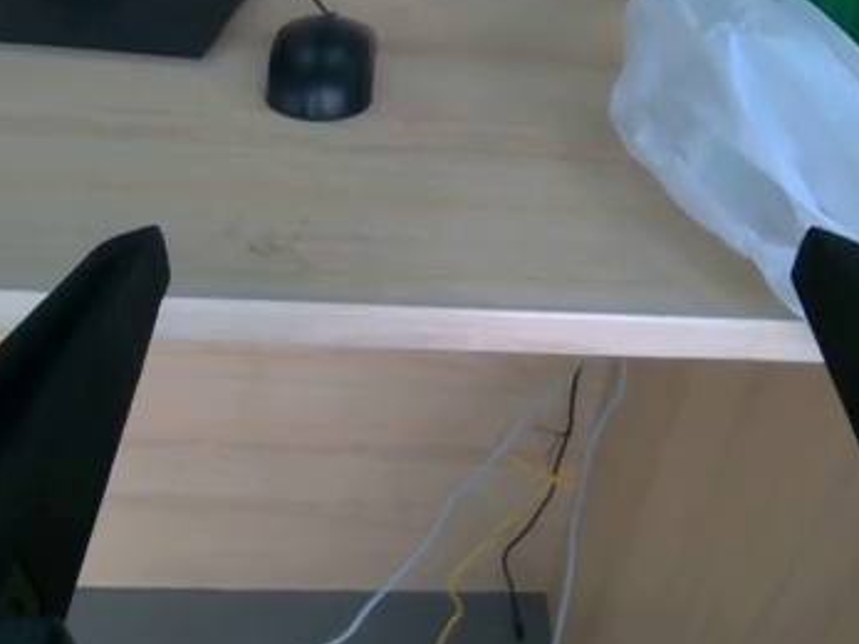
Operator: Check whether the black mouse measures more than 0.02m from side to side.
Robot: Yes
